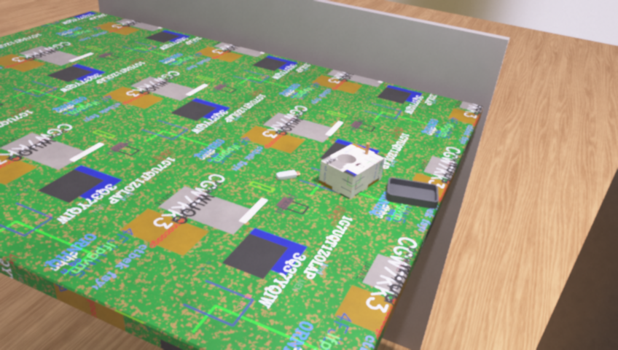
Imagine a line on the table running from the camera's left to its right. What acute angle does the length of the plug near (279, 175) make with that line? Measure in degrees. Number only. 23
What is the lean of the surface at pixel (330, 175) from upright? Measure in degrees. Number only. 0
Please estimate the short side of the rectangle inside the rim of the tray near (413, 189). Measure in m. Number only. 0.04
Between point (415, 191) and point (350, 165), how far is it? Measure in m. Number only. 0.11
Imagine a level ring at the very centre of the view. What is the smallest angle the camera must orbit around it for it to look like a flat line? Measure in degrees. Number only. 32
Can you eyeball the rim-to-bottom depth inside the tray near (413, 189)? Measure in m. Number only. 0.01
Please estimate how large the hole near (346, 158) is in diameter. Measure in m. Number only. 0.03
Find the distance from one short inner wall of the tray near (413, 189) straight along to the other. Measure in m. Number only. 0.07
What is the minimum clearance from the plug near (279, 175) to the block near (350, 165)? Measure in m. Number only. 0.03
